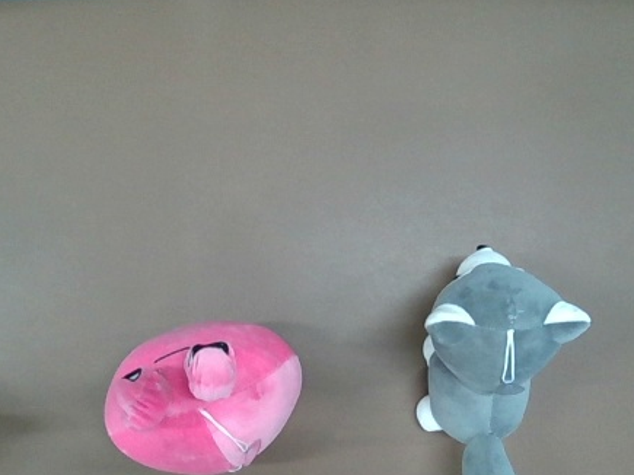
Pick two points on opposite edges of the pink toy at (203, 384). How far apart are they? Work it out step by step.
Physical size ≈ 13.8 cm
Endpoints: (203, 324), (203, 474)
Size in pixels = 474 − 324 = 150 px
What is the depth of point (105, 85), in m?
0.615
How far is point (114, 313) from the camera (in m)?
0.623
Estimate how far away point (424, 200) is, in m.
0.619
